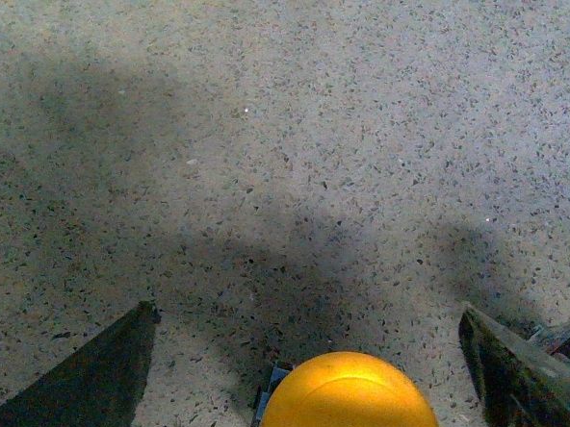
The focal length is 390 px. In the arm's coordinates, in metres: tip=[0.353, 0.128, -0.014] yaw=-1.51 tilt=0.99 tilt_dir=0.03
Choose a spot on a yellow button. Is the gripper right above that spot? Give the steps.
Yellow button: at (349, 410)
Where the gripper would land: (281, 353)
Error right in the image ≈ 0.006 m
Error up in the image ≈ -0.023 m
Image right, in the arm's axes = (cos(yaw), sin(yaw)) = (cos(-1.51), sin(-1.51)) = (0.061, -0.998)
Image up, in the arm's axes = (-sin(yaw), cos(yaw)) = (0.998, 0.061)
Move = error right × image right + error up × image up = 0.006 × (0.061, -0.998) + (-0.023) × (0.998, 0.061) = (-0.023, -0.007) m
New position = tip + move = (0.353, 0.128) + (-0.023, -0.007) = (0.330, 0.121) m
Length of the move = √((-0.023)² + (-0.007)²) = 0.024 m
Lined up (within 0.02 m)? 0.024 ≥ 0.02, so no
